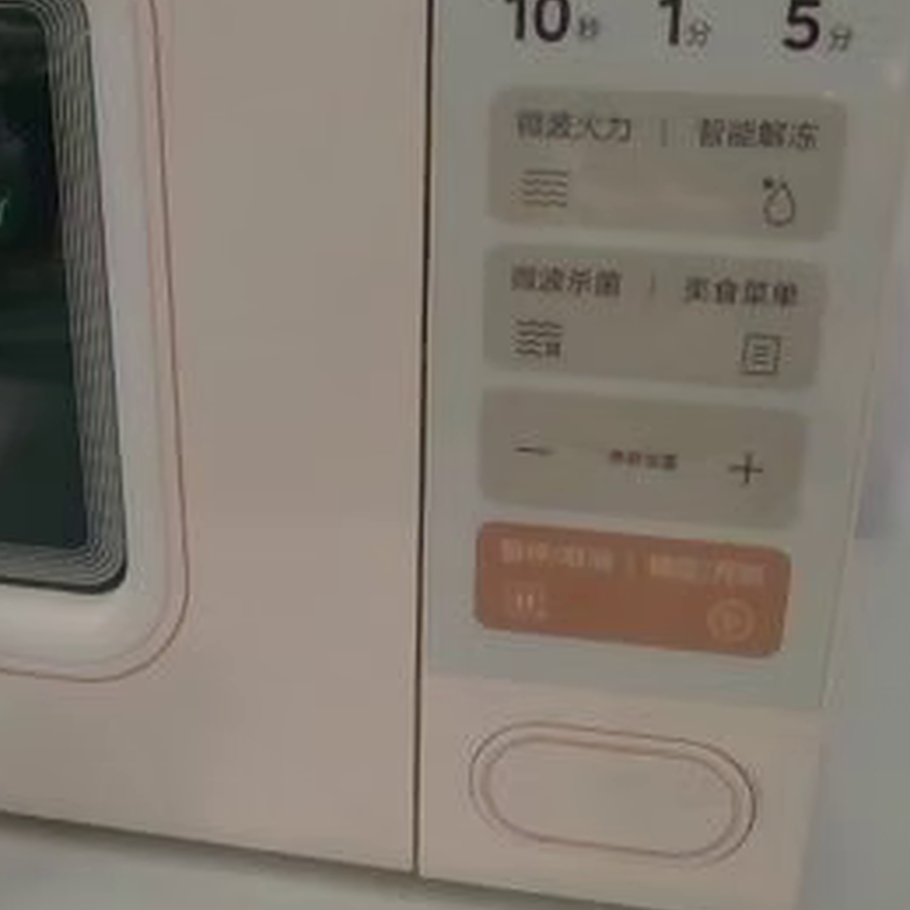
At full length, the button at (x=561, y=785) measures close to 5.5 cm.
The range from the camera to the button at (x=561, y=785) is 27.8 cm.
